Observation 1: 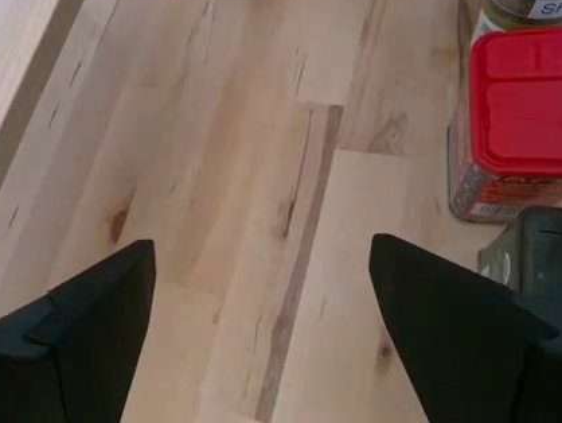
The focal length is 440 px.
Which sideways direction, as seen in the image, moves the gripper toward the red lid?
Right.

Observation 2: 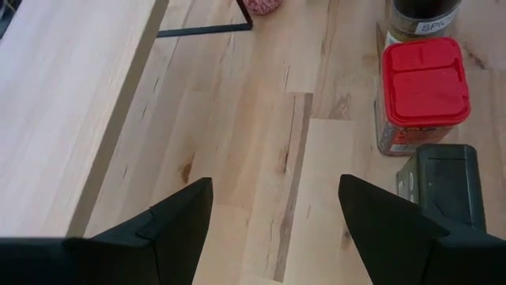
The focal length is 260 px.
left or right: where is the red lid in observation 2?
Right.

